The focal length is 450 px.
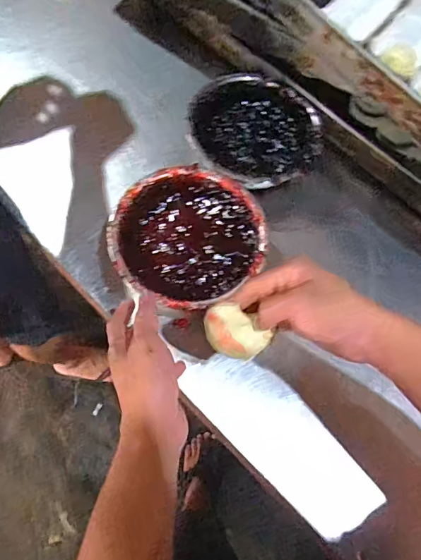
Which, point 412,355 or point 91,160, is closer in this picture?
point 412,355

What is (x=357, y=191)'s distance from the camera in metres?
0.647

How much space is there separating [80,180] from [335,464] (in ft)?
1.608

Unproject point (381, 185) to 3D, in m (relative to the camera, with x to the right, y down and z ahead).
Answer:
(0.246, -0.136, 0.641)

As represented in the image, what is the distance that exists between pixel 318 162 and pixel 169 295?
0.311 m

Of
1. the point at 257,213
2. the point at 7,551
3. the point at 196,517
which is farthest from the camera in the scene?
the point at 7,551

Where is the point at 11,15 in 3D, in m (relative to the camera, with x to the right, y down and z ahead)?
(-0.334, -0.445, 0.750)

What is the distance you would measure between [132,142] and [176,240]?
7.83 inches

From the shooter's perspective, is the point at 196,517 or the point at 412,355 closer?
the point at 412,355

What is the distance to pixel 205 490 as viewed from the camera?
0.487 meters

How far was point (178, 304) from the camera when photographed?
0.492 m

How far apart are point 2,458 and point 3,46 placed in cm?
106.0

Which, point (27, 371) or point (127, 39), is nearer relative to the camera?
point (127, 39)

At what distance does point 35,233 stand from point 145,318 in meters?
0.319

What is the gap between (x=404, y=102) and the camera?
477mm

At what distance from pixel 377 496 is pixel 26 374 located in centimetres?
110.0

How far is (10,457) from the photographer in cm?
125.6

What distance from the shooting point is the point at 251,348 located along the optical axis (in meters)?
0.401

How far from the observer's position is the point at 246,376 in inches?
20.87

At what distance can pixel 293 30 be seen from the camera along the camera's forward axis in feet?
1.826

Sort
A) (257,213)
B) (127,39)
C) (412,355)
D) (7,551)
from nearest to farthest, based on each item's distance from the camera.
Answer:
(412,355), (257,213), (127,39), (7,551)

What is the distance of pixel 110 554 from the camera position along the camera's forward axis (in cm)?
28.4

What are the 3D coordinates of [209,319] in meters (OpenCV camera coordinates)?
(-0.001, 0.036, 0.401)
